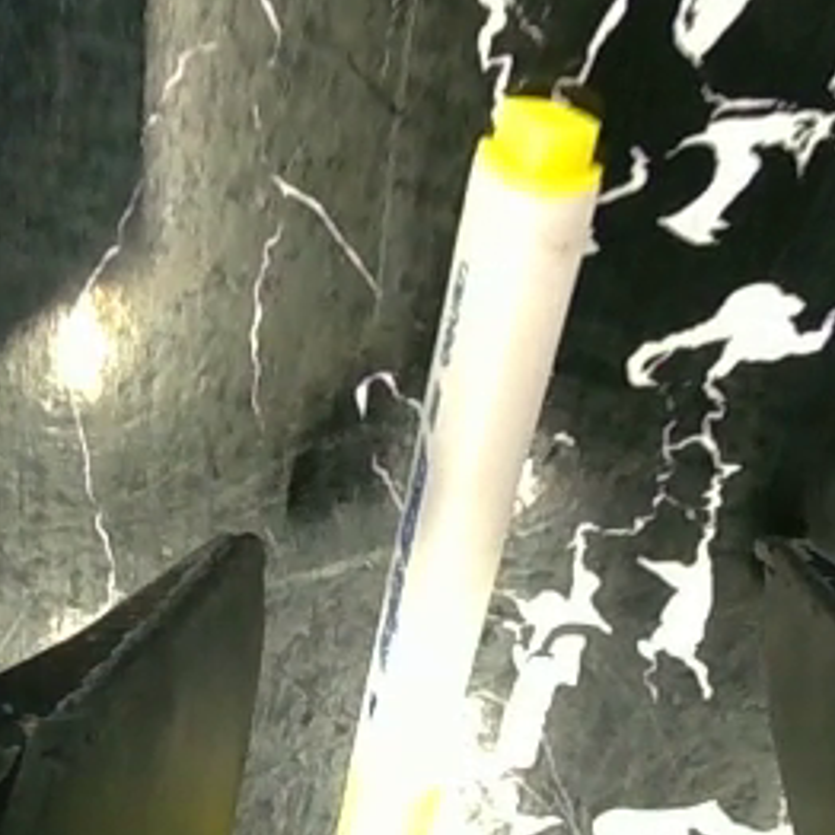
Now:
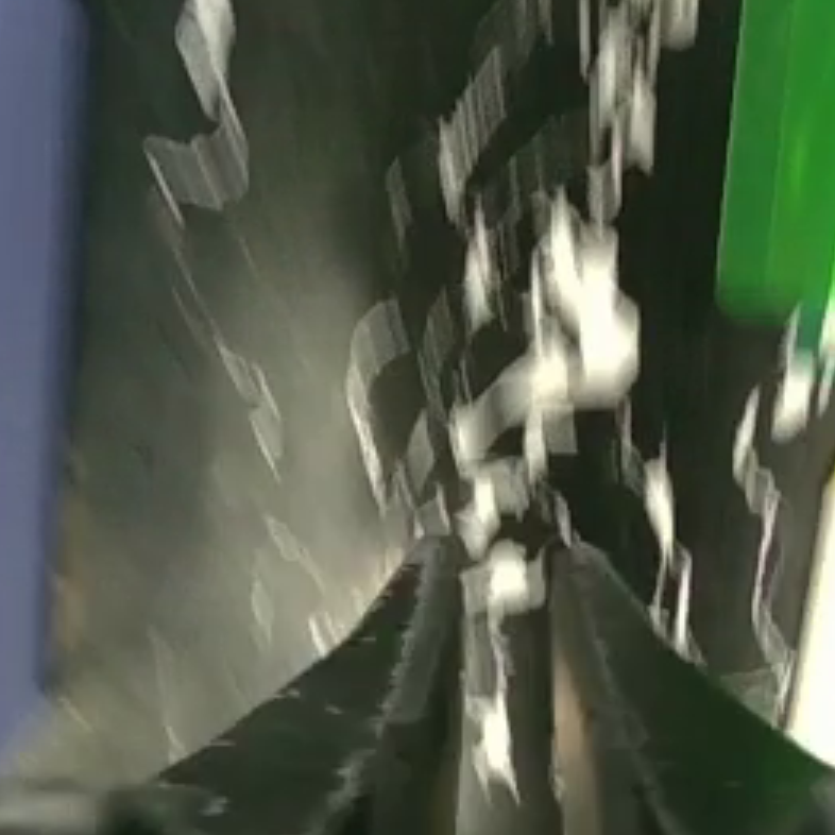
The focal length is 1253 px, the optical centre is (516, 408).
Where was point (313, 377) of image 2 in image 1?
out of view
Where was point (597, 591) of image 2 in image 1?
on the gripper
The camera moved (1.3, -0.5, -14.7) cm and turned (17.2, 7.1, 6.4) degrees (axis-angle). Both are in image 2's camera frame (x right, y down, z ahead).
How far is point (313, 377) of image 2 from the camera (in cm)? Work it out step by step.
Same point in image 1: out of view, so can't triangulate
Estimated depth: about 27.6 cm
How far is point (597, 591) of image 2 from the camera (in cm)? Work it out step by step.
Same point in image 1: it moves with the camera, so can't triangulate
Estimated depth: about 12.6 cm
